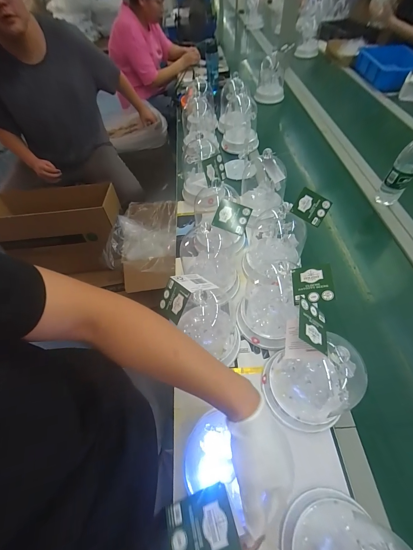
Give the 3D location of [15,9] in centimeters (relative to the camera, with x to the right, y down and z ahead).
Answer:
(-60.9, -84.8, 79.8)

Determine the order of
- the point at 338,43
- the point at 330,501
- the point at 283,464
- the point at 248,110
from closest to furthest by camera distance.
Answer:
1. the point at 283,464
2. the point at 330,501
3. the point at 248,110
4. the point at 338,43

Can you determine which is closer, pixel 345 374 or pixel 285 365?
pixel 345 374

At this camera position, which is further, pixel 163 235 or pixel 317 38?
pixel 317 38

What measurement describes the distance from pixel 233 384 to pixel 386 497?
0.604 m

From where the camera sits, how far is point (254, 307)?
0.571 metres

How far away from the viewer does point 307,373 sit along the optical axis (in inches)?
18.56

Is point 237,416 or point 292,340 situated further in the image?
point 292,340

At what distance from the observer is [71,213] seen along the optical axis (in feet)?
3.435

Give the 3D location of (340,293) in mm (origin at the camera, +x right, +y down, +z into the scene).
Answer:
(372, 52, 695)

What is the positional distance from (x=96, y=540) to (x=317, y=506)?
0.315 metres

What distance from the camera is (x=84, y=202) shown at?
3.660 ft

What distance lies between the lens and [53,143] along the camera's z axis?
1189mm

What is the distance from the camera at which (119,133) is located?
1583 millimetres

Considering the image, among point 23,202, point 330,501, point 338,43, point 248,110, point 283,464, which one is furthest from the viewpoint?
point 338,43

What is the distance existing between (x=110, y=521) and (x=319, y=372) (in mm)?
380

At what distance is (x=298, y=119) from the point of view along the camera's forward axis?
4.614 feet

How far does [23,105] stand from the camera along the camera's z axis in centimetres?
100.9

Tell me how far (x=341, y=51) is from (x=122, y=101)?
1.610 m

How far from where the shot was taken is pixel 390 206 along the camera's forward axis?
0.806 metres

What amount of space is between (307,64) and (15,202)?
219.8 centimetres

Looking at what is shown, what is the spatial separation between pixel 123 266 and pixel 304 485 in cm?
89.1

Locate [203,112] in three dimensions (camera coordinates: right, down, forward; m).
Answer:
(-0.012, -0.630, 0.968)
